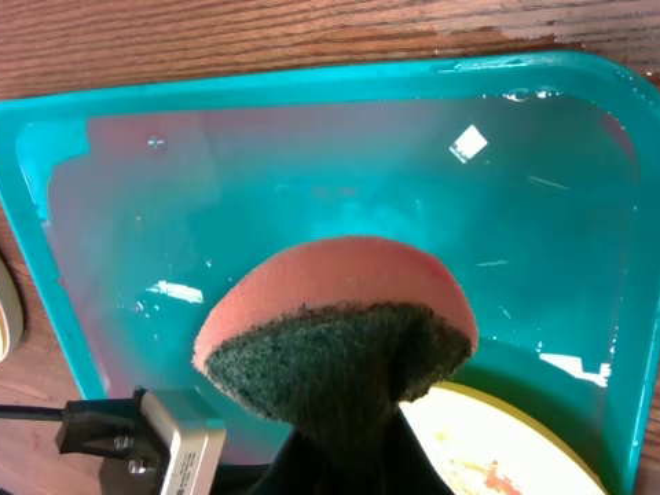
How far would I have to move to get from the surface at (x=365, y=399) to the surface at (x=102, y=123) in a straight line, in centimeters? Roughly is fine. Leave out the unit.
Answer:
27
How far would I have to move to get from the surface at (x=468, y=105) to the surface at (x=230, y=116) in a straight line, in centimeters? Roughly is fine. Leave out the unit.
Answer:
12
How far would I have to move to get from the surface at (x=156, y=186) to the surface at (x=370, y=136) in a straight line, in centimeters? Roughly is fine. Leave out the unit.
Answer:
15
Checking: how far is the surface at (x=102, y=123) from my camera right now, in centimeters? Roughly is fine. Leave out the unit.
Answer:
28
Give me the depth of the surface at (x=365, y=399). (Unit: centimeters) Roughly is fine. Leave out the unit.
Answer:
7
Which one's nearer, the surface at (x=51, y=201) or the surface at (x=468, y=105)?
Answer:
surface at (x=468, y=105)
From this vantage point, how far off is the surface at (x=156, y=186), in centimeters? Roughly is fine. Leave out the unit.
Answer:
28
